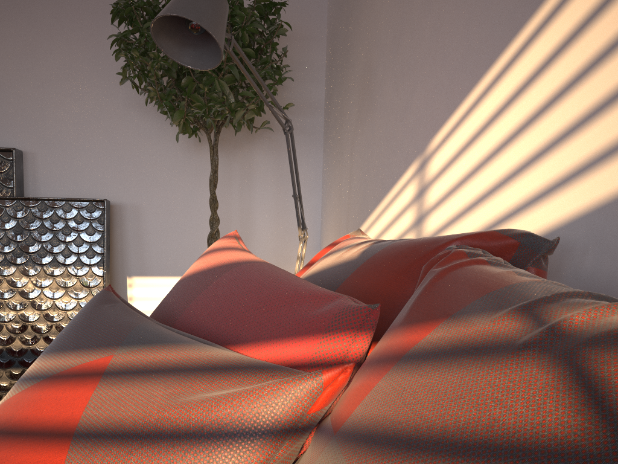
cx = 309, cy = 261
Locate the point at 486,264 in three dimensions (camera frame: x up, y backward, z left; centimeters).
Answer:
(0, -61, -20)

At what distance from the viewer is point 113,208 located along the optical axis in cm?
272

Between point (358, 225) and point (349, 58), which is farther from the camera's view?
point (349, 58)

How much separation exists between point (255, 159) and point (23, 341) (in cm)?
142

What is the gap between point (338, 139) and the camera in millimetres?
2430

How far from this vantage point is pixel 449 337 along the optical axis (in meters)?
0.46

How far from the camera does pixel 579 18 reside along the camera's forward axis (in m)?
0.76

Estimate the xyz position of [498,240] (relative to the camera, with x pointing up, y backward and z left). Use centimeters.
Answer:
(3, -73, -26)

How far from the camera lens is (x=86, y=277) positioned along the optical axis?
2542 mm

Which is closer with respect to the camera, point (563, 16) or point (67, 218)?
point (563, 16)

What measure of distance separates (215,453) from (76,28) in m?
2.67

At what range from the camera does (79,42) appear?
2595 millimetres

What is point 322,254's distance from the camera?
1.31 metres

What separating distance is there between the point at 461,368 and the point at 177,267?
2.53m

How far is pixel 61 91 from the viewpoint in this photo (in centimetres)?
261

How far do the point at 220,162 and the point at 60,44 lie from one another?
94 centimetres

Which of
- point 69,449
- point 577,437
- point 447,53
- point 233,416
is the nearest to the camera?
point 577,437

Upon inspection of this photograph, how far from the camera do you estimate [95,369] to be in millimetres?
669

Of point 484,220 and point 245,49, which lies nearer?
point 484,220

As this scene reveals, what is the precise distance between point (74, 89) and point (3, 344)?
4.15 feet

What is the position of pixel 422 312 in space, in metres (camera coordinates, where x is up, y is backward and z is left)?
(-0.05, -0.56, -0.12)

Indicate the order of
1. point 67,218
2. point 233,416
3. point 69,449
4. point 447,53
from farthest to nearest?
point 67,218 > point 447,53 > point 69,449 > point 233,416

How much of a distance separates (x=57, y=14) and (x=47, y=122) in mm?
512
